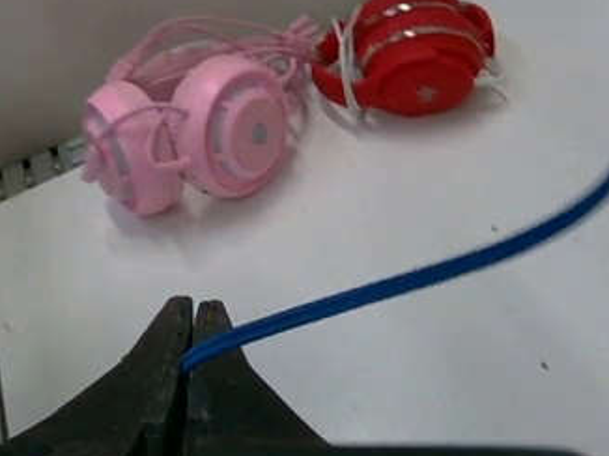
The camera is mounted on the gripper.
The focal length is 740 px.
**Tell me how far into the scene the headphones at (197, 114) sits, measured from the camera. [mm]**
504

